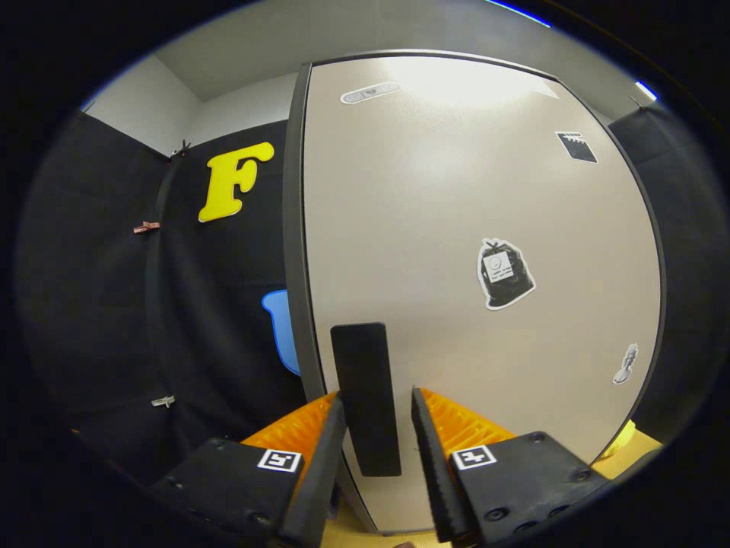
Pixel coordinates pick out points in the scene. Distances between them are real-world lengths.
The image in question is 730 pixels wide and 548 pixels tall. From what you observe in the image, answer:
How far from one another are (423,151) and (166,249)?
80.9 cm

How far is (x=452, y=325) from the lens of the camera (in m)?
0.140

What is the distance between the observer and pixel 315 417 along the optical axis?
0.330 feet

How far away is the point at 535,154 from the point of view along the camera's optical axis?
15.2cm

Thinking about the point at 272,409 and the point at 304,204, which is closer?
the point at 304,204

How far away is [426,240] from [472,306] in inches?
2.20

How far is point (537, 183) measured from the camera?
0.149 metres

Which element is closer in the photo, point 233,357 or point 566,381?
point 566,381

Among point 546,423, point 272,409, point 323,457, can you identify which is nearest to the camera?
point 323,457

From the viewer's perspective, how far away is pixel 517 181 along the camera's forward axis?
5.82 inches

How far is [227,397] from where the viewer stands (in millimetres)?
559

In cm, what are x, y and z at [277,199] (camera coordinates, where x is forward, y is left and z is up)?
(56.4, 22.2, 21.6)

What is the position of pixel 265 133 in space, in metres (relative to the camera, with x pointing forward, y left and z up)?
(0.627, 0.331, 0.525)

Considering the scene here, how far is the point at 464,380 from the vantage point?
0.446 ft

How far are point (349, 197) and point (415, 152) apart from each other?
0.208 ft

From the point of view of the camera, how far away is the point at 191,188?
2.000ft

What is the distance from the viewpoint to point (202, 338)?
0.573 meters

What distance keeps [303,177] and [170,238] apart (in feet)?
2.372

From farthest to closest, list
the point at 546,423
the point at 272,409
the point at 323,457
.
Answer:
the point at 272,409 → the point at 546,423 → the point at 323,457

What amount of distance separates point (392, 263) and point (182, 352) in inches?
30.20

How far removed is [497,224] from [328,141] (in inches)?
5.69

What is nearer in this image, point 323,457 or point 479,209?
point 323,457

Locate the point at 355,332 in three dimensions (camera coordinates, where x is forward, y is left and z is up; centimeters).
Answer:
(12.6, 0.5, -3.5)
